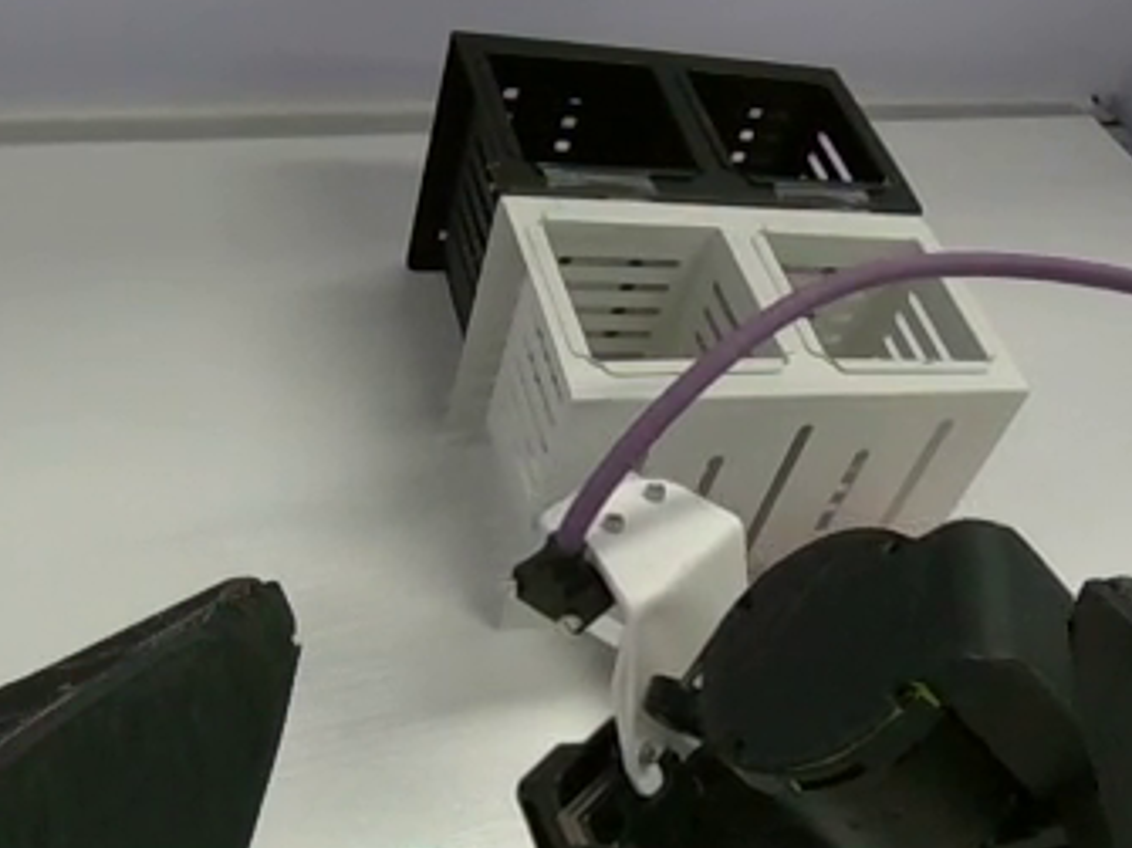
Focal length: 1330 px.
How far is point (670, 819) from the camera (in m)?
0.331
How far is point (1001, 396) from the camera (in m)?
0.506
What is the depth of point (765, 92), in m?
0.613
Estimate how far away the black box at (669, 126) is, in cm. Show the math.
True size ≈ 20.0 cm
Edges: (422, 187), (843, 84)
Apparent size = sqrt((843 - 422)^2 + (187 - 84)^2) = 433 px
Depth = focal length * true size / apparent size = 1330 * 20.0 / 433 = 61.4 cm
